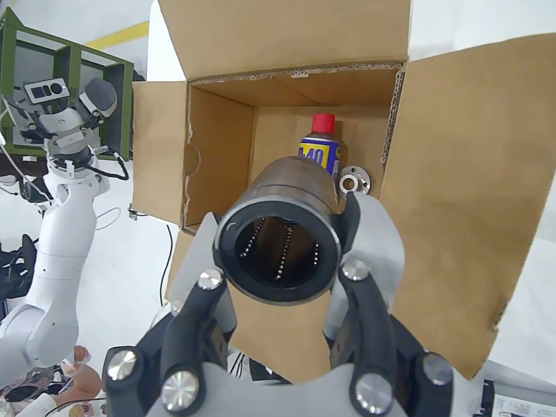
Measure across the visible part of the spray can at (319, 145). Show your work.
Real size ≈ 5.9 cm
Edges: (299, 143), (339, 147)
Size in pixels = √((339 − 299)² + (147 − 143)²) = 40 px
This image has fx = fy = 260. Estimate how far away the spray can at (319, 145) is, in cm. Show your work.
Distance from the camera = focal length × real size ÷ size in pixels = 260 × 5.9 ÷ 40 = 38.4 cm
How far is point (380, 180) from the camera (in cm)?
39.0
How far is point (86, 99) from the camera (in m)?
0.39
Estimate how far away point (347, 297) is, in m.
0.08
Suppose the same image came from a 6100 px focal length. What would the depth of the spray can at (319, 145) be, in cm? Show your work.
Distance from the camera = focal length × real size ÷ size in pixels = 6100 × 5.9 ÷ 40 = 899.8 cm
